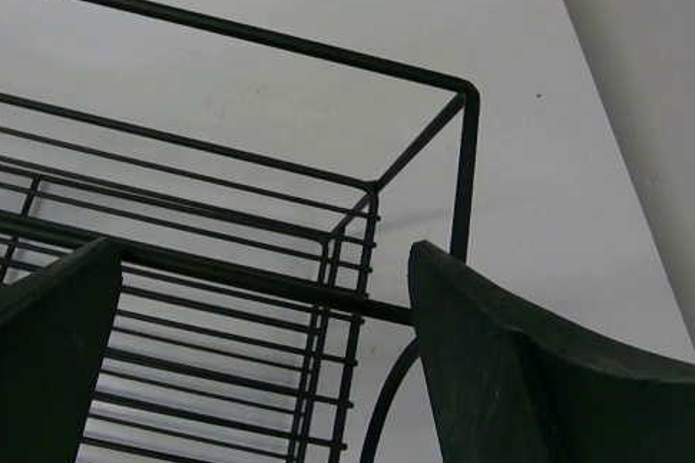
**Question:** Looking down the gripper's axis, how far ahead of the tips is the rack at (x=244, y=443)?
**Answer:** 0.9 inches.

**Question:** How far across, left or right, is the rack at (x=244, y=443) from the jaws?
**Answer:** 0.8 inches to the left.

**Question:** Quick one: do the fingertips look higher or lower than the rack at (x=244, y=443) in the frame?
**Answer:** Higher.

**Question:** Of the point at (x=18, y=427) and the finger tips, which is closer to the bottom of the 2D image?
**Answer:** The point at (x=18, y=427).

